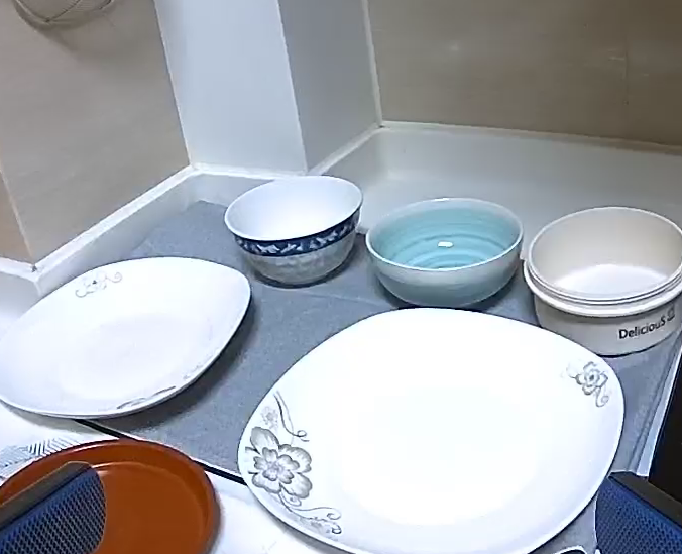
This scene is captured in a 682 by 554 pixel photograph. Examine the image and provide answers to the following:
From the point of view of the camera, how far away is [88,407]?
0.528 meters

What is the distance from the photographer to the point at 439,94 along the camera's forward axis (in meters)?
0.788

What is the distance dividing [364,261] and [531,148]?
22.1 centimetres

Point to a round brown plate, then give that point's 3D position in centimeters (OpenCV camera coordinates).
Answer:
(132, 525), at (-12.6, 14.9, 42.8)

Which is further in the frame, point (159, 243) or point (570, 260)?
point (159, 243)

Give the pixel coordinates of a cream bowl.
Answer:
(608, 280)

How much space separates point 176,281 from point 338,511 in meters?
0.307

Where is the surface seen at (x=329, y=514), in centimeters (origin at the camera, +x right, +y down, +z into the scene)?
(-0.7, 13.3, 41.2)

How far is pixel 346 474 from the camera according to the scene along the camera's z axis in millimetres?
446

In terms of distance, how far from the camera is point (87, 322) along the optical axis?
2.100 ft

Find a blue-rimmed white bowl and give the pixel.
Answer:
[294, 229]

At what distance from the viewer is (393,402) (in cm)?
49.6

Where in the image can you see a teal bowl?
(442, 249)

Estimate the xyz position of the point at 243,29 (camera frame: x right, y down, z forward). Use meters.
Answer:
(-0.092, -0.235, 0.689)

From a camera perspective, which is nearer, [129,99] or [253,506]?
[253,506]

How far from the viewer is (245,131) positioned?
75.3 cm

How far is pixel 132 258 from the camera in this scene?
715 millimetres

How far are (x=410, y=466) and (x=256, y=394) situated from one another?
5.53 inches

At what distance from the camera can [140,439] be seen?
1.654ft

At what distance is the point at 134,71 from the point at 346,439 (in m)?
0.445

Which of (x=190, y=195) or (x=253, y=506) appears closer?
(x=253, y=506)
